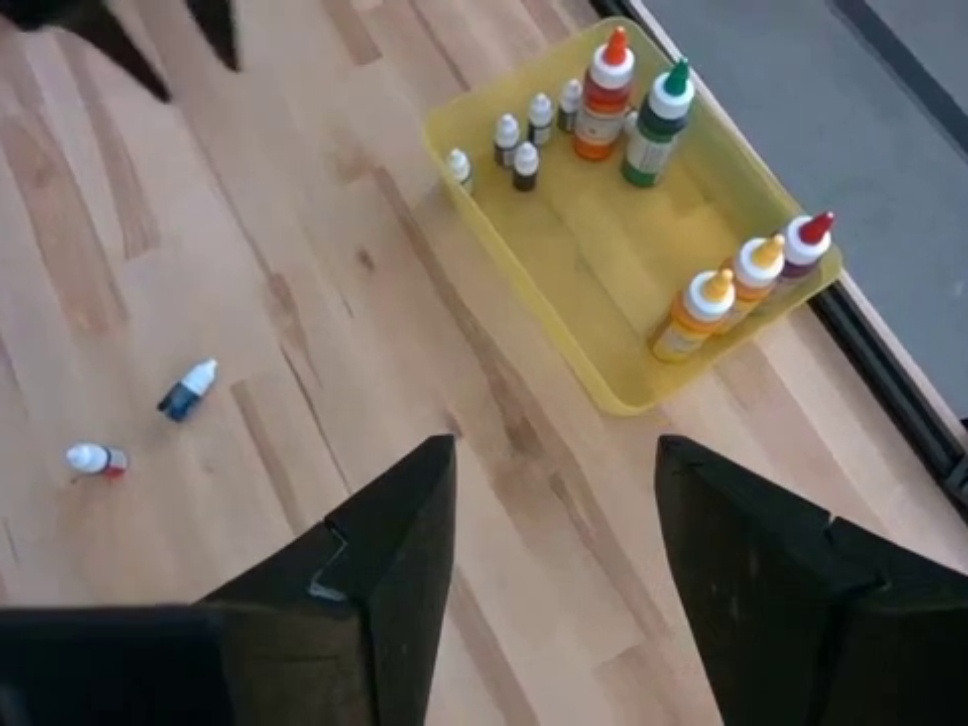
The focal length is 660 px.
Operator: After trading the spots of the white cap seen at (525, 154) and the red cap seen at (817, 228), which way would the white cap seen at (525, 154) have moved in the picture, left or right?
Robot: right
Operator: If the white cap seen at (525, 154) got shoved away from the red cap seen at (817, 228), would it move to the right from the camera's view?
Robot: no
